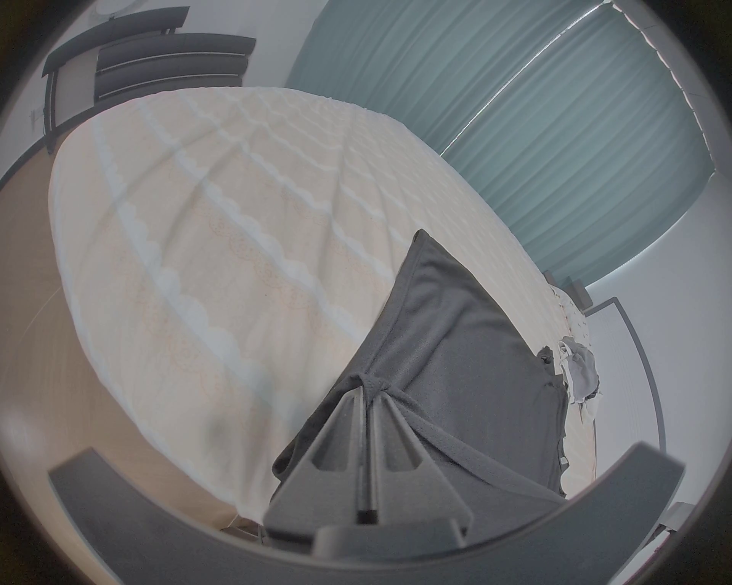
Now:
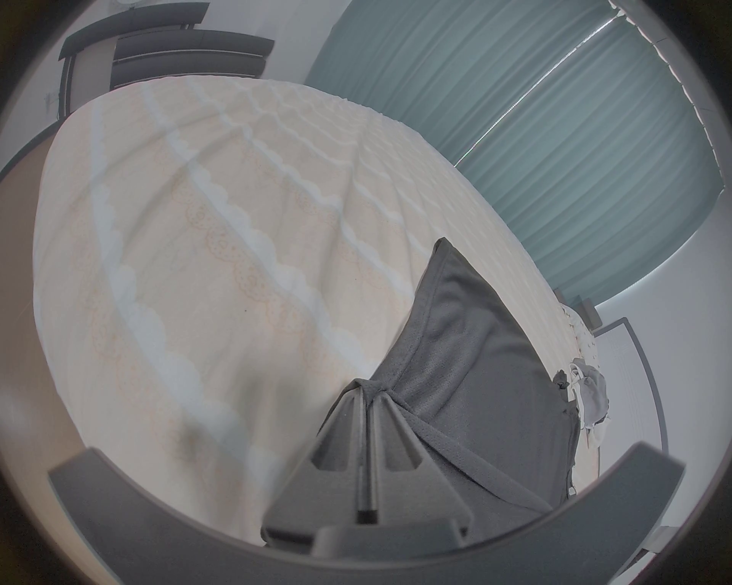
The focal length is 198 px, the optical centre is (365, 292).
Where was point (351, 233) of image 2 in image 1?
[340, 231]
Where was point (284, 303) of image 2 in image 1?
[293, 288]
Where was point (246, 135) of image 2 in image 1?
[244, 149]
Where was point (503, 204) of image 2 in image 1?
[491, 189]
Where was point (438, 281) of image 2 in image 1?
[416, 266]
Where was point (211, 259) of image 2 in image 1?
[236, 259]
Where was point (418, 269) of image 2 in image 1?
[398, 257]
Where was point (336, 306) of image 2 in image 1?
[332, 289]
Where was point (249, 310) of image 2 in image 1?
[268, 294]
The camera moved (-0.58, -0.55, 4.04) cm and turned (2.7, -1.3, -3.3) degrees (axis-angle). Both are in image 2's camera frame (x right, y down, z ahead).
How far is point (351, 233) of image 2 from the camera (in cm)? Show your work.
In image 1: (340, 231)
Lens distortion: small
Without the rotation = (340, 231) rotated by (-2.7, 1.3, 3.3) degrees = (348, 240)
Shift in y = 240 - 233 = 7 px, too small to triangulate
Depth: about 16.5 cm
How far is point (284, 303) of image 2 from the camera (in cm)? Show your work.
In image 1: (293, 288)
Lens distortion: small
Without the rotation = (293, 288) rotated by (-2.7, 1.3, 3.3) degrees = (298, 293)
Shift in x = 298 - 284 = 14 px
Pixels from centre = 298 - 365 = -67 px
Depth = (focal length * move right - pixels from centre * move ahead) / shift = (198 * (-0.58) - (-67) * 4.04) / 14 = (-114.84 - (-270.68)) / 14 = 155.84 / 14 = 11.1 cm
